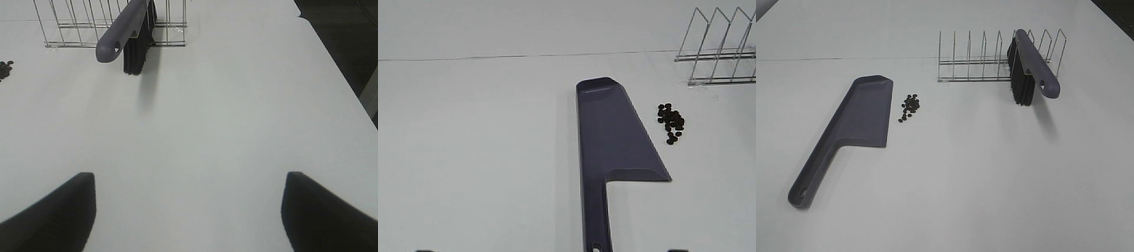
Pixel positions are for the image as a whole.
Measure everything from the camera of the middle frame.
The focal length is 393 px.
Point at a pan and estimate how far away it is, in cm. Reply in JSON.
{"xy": [616, 153], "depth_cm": 49.9}
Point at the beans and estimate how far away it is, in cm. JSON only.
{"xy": [671, 123], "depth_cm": 53.7}
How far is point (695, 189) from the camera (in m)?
0.47
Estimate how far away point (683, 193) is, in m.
0.46
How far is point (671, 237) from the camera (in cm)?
42.2
